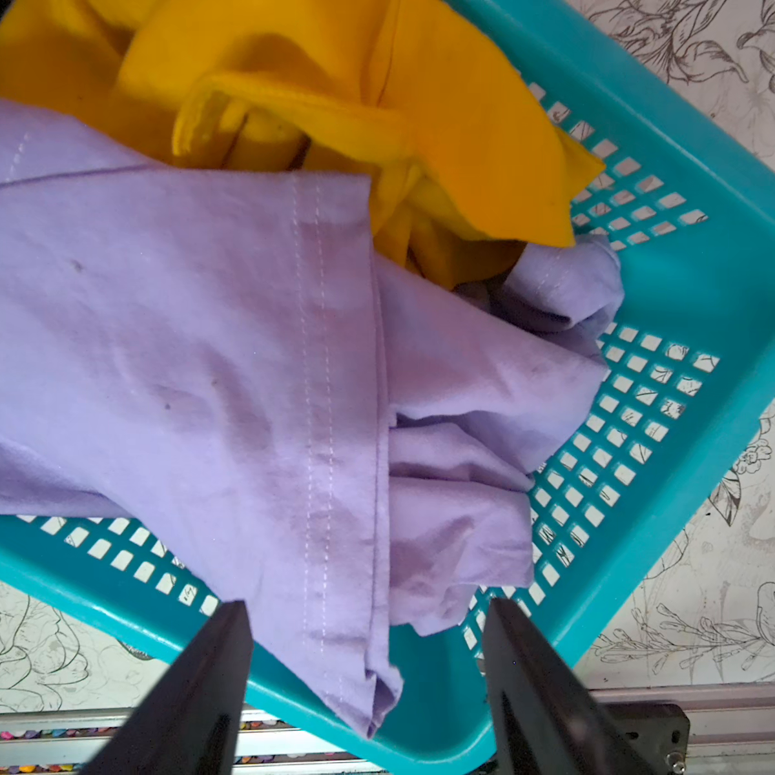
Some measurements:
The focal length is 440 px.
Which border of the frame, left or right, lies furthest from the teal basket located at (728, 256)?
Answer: left
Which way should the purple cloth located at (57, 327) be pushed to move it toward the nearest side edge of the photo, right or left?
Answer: left
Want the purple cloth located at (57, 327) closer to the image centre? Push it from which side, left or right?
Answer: left
